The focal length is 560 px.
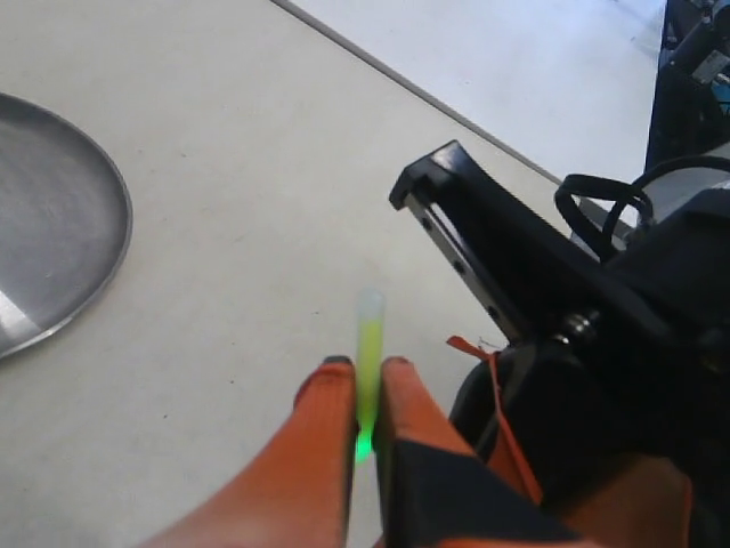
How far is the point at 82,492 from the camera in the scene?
327 mm

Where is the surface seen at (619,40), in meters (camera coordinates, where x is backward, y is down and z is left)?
(-1.097, -0.402, -0.497)

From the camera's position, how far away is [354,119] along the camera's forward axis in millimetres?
658

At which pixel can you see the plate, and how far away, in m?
[57, 228], 0.424 m

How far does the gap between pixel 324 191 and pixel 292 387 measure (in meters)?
0.218

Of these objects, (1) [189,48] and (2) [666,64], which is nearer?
(1) [189,48]

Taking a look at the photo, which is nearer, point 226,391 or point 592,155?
point 226,391

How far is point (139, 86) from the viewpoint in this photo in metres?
0.561

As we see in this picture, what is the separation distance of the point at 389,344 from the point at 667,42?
110.7cm

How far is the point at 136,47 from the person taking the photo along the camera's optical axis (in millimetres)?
595

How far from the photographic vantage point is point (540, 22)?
3.295 ft

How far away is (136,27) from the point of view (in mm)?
616

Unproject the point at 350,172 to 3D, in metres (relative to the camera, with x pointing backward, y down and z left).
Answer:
(-0.595, -0.080, 0.013)

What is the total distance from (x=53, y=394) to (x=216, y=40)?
17.68 inches

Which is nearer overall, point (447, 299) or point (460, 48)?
point (447, 299)

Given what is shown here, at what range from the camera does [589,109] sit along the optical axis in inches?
33.90

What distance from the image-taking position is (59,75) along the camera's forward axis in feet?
1.735

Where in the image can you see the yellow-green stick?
(367,343)

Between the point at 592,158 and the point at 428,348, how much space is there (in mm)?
441
